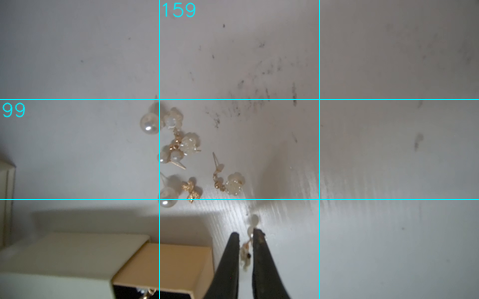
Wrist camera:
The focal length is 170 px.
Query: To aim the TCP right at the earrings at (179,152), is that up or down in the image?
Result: up
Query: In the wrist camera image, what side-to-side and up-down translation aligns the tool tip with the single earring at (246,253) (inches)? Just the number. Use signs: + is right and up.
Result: +0.1, -1.3
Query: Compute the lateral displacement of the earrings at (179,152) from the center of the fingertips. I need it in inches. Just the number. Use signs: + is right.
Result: -1.7
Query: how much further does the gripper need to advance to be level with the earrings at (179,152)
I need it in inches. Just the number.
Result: 1.5
